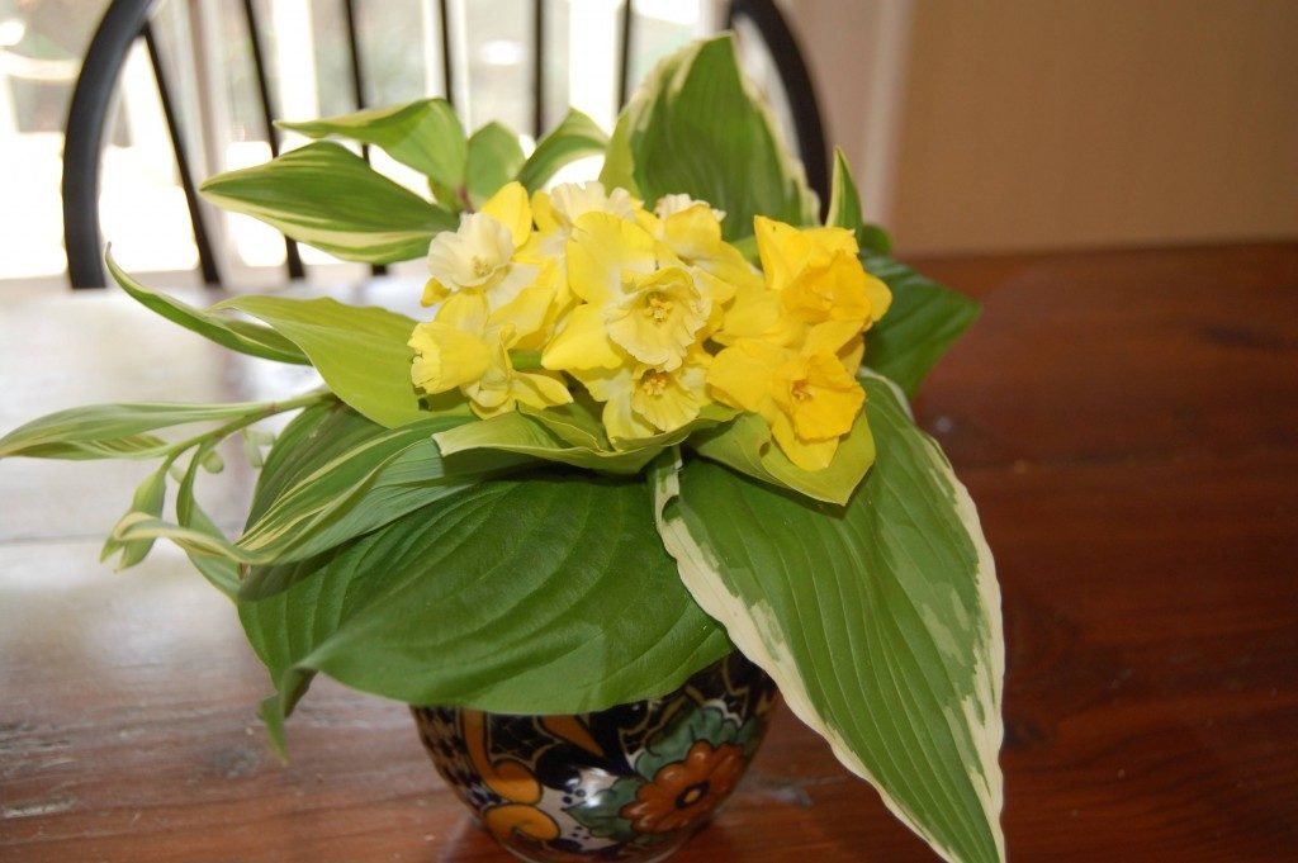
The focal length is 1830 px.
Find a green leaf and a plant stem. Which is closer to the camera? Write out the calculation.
Green leaf: pixel (496, 603), depth ≈ 64.3 cm
Plant stem: pixel (249, 421), depth ≈ 73.0 cm
Comparison: 64.3 < 73.0
Answer: green leaf
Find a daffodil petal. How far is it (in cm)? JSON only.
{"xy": [606, 256], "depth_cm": 65.6}
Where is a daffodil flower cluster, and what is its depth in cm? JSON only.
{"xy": [648, 316], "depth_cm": 64.7}
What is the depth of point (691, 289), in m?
0.65
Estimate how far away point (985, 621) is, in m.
0.68
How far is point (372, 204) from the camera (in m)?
0.76
